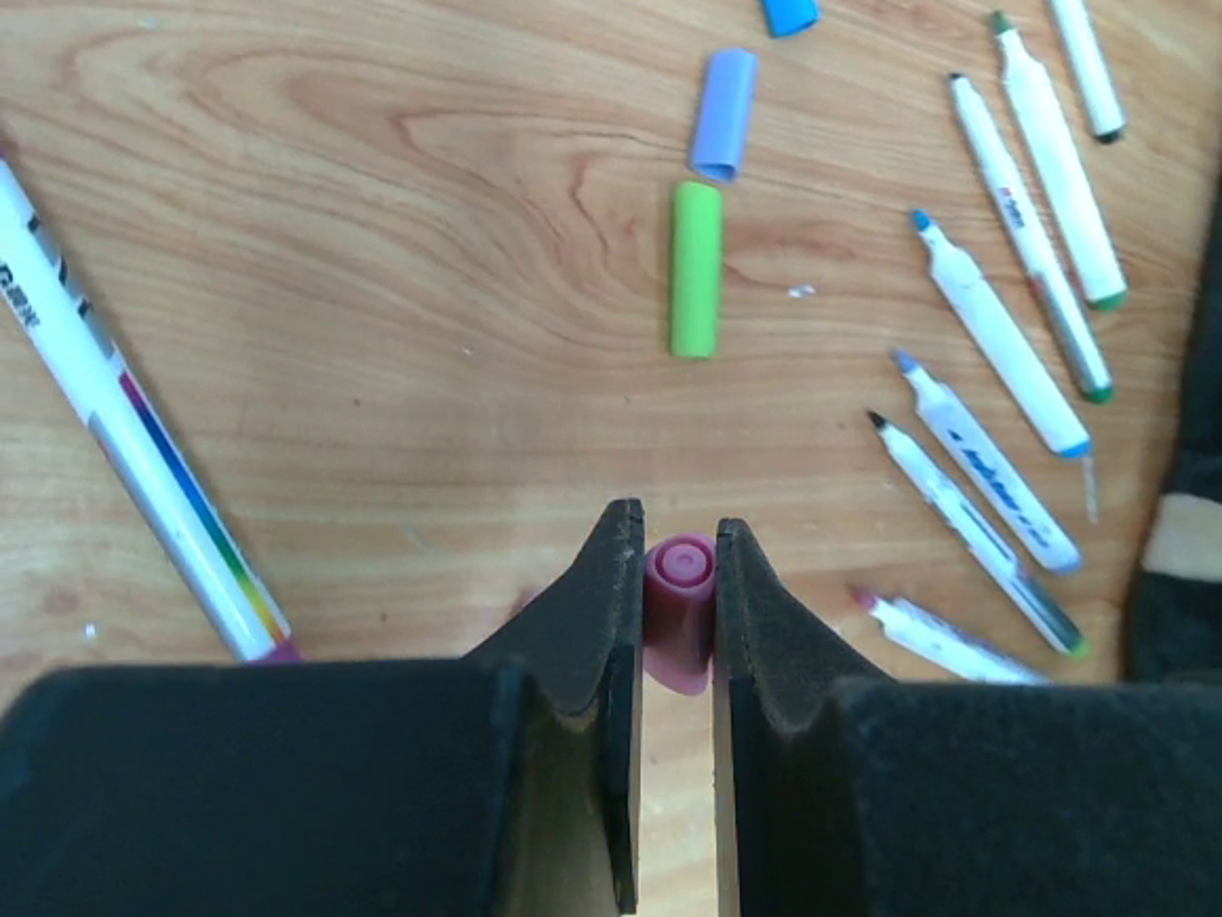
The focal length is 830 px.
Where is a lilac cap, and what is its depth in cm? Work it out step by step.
Position in the image: (721, 112)
Edges: (712, 181), (735, 50)
Size in pixels = √((735 − 712)² + (181 − 50)²) = 133 px
Physical size ≈ 3.2 cm
Distance = focal length × physical size ÷ size in pixels = 830 × 3.2 ÷ 133 = 20.0 cm
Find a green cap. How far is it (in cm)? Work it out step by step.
Position in the image: (694, 268)
Edges: (693, 359), (698, 182)
Size in pixels = √((698 − 693)² + (359 − 182)²) = 177 px
Physical size ≈ 4.2 cm
Distance = focal length × physical size ÷ size in pixels = 830 × 4.2 ÷ 177 = 19.7 cm
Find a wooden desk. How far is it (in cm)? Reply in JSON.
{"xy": [319, 171], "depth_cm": 16.2}
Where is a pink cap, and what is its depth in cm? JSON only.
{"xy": [679, 616], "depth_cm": 11.8}
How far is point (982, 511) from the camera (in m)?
0.274
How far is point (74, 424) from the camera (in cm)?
14.2
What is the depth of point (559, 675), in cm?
7.6
